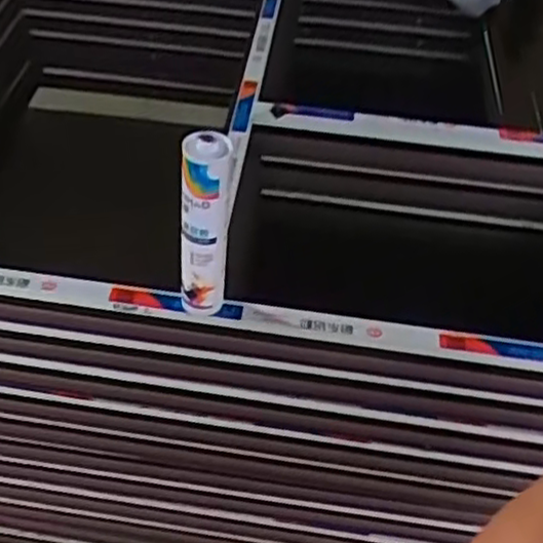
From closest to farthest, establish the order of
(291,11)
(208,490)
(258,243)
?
(208,490), (258,243), (291,11)

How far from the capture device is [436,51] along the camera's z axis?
8.260 feet

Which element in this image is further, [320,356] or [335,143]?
[335,143]

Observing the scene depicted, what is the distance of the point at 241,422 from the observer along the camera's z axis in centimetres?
103.1

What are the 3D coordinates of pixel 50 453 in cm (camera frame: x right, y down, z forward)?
(-34.3, 28.2, 114.3)

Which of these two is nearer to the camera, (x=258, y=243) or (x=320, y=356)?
(x=320, y=356)

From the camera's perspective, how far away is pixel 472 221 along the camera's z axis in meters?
1.366

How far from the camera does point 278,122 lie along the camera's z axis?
1.249 meters

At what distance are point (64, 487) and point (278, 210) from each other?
60.6cm

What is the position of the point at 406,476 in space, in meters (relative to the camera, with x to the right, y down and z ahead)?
(0.193, 0.293, 1.085)

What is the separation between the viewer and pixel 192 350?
93.6 cm

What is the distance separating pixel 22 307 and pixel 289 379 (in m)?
0.344

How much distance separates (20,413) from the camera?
1069 mm

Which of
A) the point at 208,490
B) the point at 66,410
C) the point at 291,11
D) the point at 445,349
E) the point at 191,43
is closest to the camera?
the point at 445,349

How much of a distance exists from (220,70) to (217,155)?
199.5 centimetres

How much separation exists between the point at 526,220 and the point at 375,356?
56.8 centimetres

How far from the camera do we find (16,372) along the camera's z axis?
100.0cm

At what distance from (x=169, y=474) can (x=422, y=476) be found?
1.242ft

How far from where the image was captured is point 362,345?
2.926 ft

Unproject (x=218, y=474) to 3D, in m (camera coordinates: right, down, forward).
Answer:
(-0.080, 0.309, 1.134)

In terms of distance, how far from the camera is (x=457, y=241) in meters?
1.770

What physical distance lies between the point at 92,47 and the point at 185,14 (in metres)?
0.363

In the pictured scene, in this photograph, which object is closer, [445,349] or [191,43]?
[445,349]
